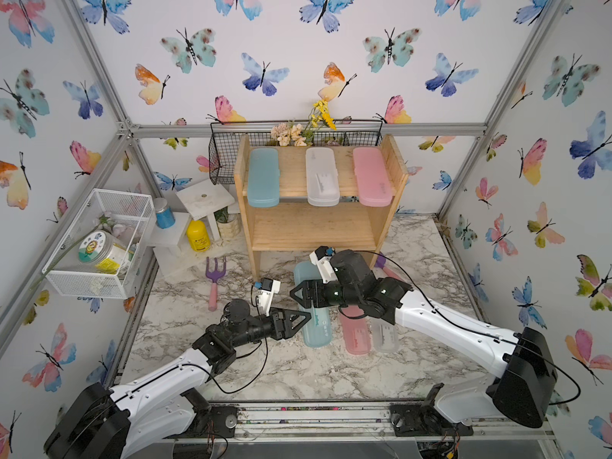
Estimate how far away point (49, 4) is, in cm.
67.4
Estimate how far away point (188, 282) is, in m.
1.030
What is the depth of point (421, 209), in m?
1.258
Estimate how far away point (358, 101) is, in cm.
92.4
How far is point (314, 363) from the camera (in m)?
0.855
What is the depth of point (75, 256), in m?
0.647
